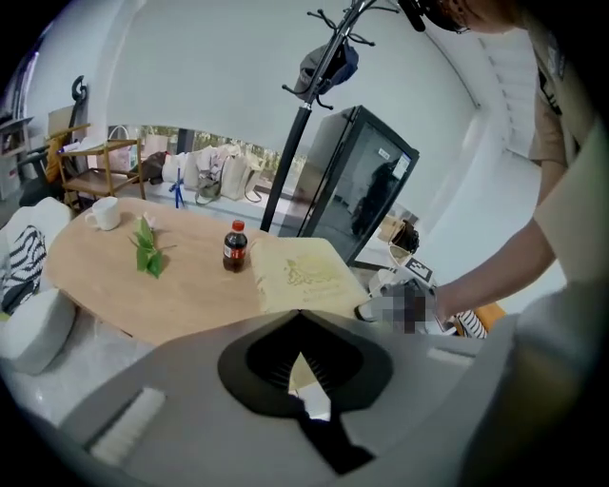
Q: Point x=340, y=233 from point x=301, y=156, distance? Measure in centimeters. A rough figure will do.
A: Taking depth into account, point x=340, y=233 and point x=301, y=156 are 74 centimeters apart.
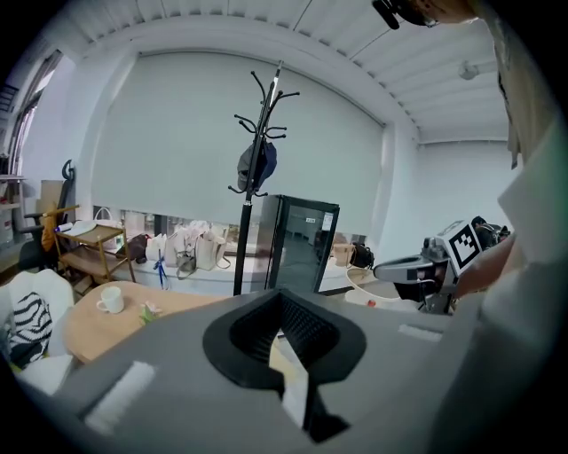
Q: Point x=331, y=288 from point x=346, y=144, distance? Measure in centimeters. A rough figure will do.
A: Taking depth into account, point x=331, y=288 and point x=346, y=144 are 179 centimeters apart.
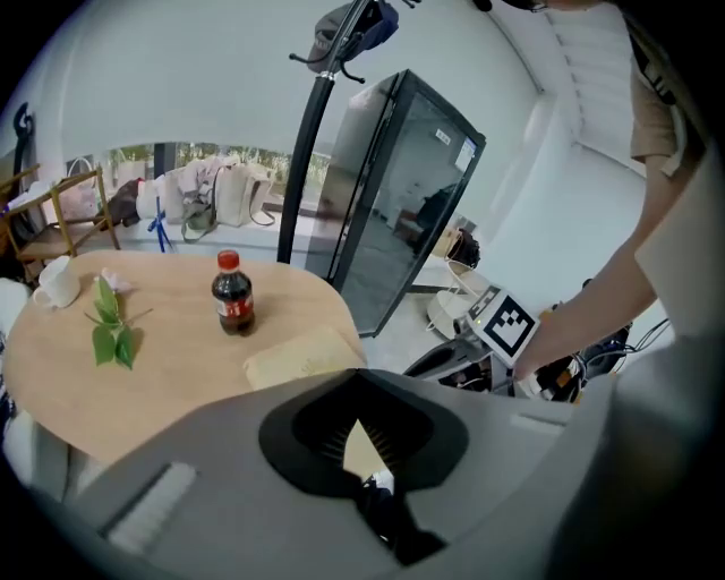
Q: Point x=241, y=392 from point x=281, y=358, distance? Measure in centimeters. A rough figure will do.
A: Taking depth into account, point x=241, y=392 and point x=281, y=358 are 9 centimeters apart.
